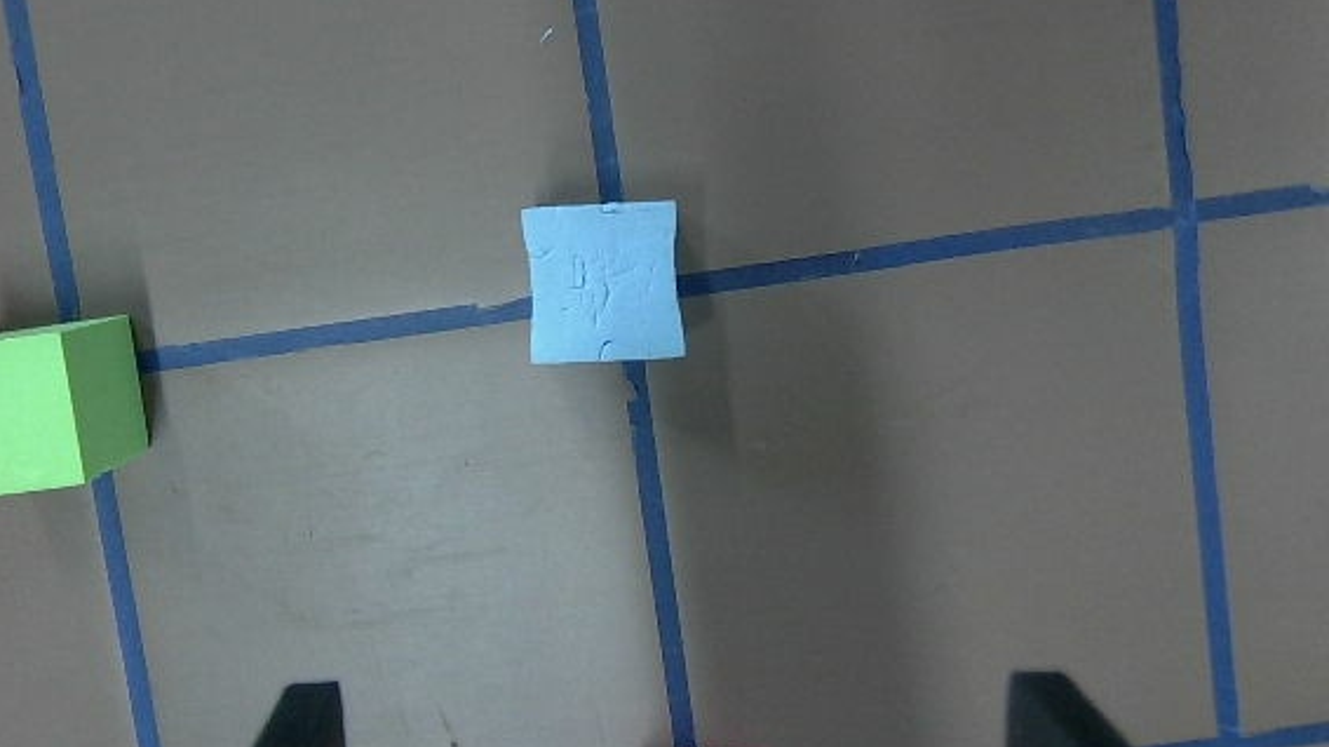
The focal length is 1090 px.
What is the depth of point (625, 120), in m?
0.466
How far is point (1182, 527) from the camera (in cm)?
47.4
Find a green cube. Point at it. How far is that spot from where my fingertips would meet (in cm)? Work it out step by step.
Where the fingertips would meet: at (668, 699), depth ~ 16.0 cm
Green cube: at (38, 409), depth ~ 42.8 cm
Ahead = object depth - fingertip depth = 42.8 - 16.0 = 26.8 cm
Right of the fingertips ~ -22.9 cm
Down from the fingertips ~ -1.6 cm
Total distance = sqrt(ahead**2 + right**2 + down**2) = sqrt(26.8**2 + (-22.9)**2 + (-1.6)**2) = 35.3 cm
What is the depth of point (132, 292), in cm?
47.8
